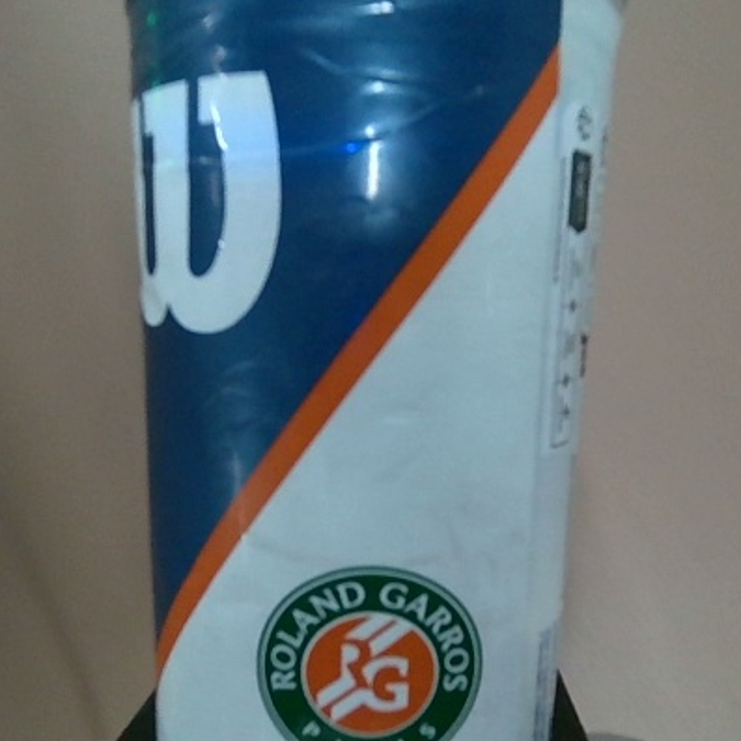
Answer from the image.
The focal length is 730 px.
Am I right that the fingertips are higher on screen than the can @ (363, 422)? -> No.
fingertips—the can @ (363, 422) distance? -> Around 102 mm.
